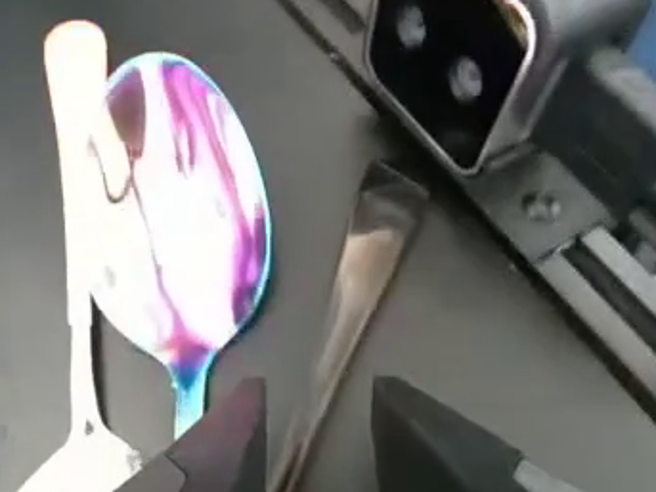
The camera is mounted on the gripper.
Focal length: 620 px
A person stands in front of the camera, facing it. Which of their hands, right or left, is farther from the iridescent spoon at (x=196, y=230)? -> left
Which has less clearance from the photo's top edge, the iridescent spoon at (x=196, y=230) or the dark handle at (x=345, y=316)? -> the iridescent spoon
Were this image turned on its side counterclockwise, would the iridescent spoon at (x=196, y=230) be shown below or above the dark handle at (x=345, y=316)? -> below
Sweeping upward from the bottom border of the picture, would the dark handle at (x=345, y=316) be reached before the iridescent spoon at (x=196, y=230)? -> yes
